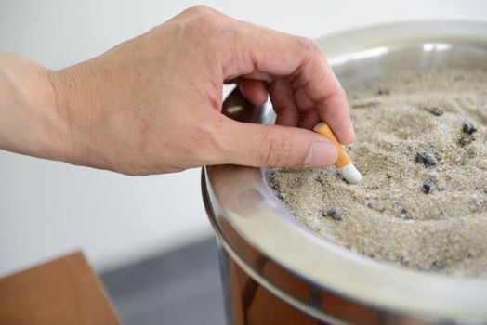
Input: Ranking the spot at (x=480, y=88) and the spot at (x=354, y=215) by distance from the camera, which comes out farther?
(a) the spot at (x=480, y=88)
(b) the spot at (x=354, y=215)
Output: a
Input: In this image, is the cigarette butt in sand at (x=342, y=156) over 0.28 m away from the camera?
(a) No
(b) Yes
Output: b
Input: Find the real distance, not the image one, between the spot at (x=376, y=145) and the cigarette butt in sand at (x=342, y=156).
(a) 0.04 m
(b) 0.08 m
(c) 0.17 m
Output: a
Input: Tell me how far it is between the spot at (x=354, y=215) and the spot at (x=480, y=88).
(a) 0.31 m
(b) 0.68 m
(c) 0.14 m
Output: c
